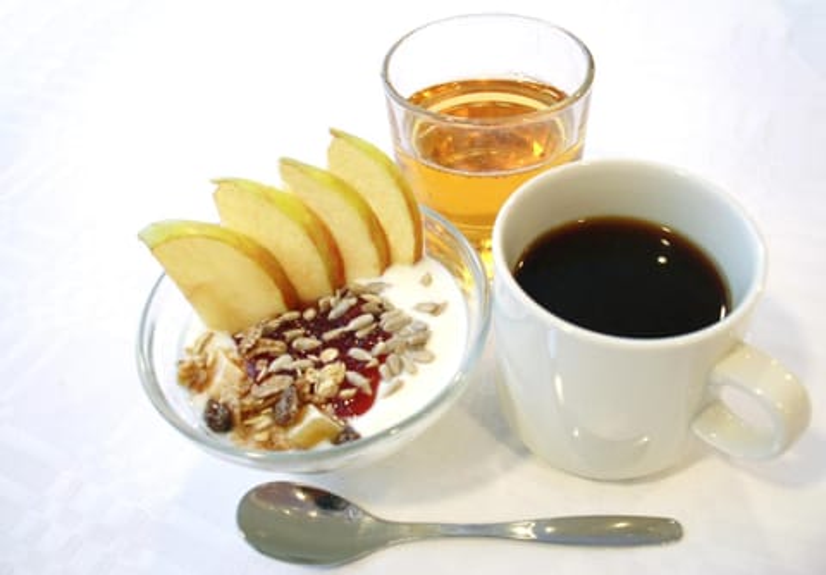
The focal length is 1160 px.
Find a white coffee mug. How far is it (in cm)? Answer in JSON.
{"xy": [630, 374], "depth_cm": 32.4}
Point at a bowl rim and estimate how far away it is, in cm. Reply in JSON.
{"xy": [336, 450], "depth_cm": 34.5}
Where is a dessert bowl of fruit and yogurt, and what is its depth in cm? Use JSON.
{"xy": [320, 358], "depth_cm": 39.0}
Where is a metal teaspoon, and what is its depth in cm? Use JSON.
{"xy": [365, 534], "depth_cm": 35.8}
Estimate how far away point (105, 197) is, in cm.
49.0
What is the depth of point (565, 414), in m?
0.347
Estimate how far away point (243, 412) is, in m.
0.376
